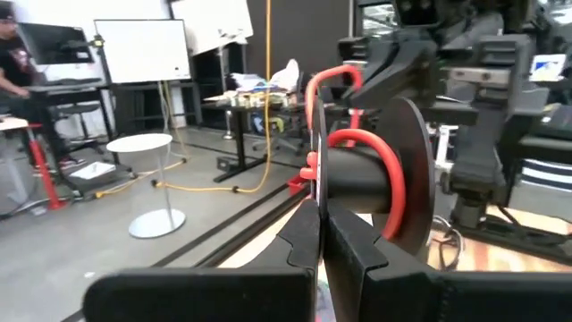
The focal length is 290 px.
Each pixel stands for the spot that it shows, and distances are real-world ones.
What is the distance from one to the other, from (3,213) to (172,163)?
64.81 inches

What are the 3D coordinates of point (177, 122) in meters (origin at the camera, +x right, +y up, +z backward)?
(-2.062, 0.759, -5.351)

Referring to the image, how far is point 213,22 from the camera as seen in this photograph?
414.5 centimetres

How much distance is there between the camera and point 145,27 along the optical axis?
3.883 meters

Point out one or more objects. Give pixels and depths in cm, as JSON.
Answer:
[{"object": "black plastic spool", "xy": [375, 174], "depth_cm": 12.6}]

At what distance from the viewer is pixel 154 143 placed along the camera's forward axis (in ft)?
6.445

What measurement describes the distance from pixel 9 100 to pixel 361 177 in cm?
349.8

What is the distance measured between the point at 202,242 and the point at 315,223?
211.3 centimetres

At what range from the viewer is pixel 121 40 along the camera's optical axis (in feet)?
12.123

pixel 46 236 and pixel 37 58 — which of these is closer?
pixel 46 236

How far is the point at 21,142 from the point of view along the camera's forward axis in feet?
8.904

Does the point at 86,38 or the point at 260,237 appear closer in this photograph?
the point at 260,237

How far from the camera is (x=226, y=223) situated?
7.463 feet

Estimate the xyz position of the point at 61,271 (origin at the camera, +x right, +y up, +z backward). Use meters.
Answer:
(-1.405, -0.664, -1.768)

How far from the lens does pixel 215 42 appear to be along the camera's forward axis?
421.0 centimetres

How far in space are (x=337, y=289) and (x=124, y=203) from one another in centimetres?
298.1

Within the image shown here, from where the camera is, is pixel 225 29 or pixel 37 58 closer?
pixel 37 58

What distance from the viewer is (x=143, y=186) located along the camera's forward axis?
2999mm
